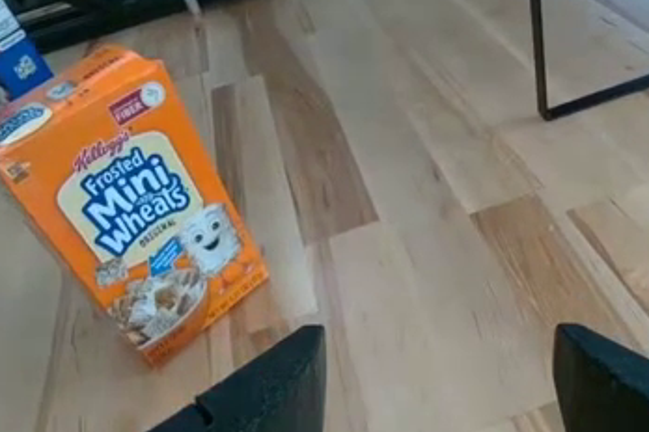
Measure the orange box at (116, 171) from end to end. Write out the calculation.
Physical size ≈ 12.6 cm
Endpoints: (46, 83), (226, 309)
Apparent size = √((226 - 46)² + (309 - 83)²) = 289 px
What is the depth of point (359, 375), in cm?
26.0
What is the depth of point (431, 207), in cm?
33.2
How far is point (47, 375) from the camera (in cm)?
29.9
